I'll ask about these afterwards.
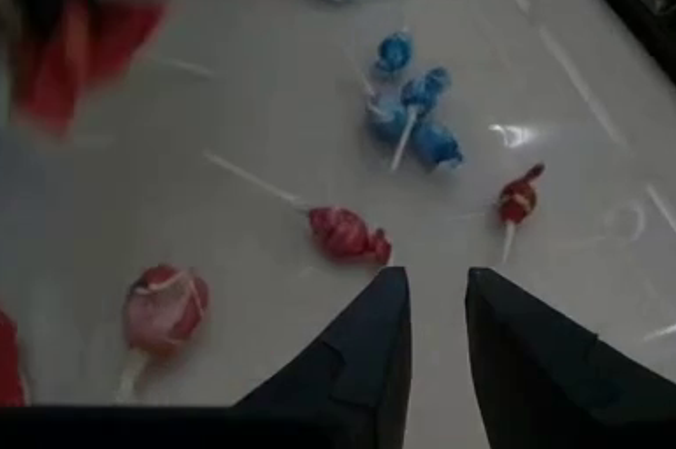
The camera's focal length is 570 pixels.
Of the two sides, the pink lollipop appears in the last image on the left.
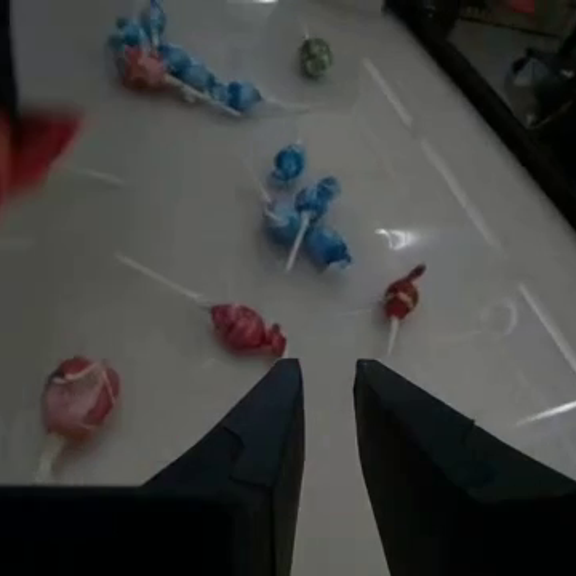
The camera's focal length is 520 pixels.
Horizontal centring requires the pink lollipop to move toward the right.
